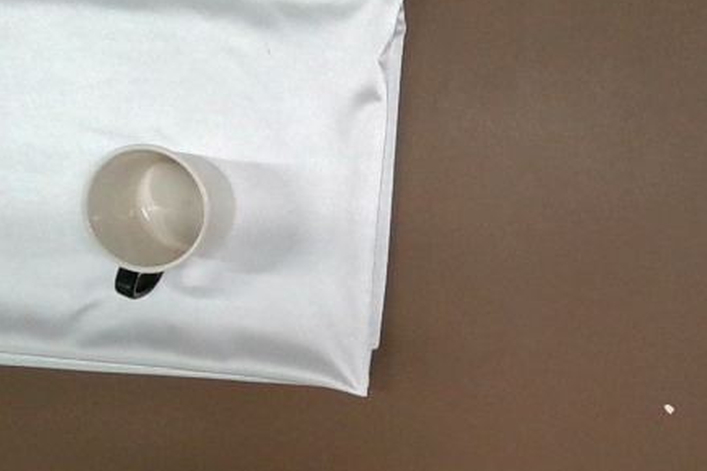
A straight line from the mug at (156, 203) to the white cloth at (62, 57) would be 14.0 cm long.
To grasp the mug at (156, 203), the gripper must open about 11.0 cm.
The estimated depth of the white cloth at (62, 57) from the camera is 52.0 cm.
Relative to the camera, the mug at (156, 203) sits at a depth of 54.2 cm.
